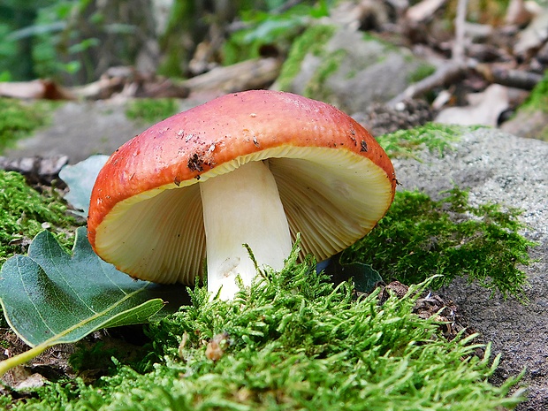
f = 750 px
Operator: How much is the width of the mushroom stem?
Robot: 0.029 m.
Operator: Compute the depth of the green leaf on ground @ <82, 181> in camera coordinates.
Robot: 0.307 m.
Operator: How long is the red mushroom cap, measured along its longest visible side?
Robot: 0.095 m.
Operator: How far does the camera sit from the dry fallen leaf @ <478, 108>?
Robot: 0.488 m.
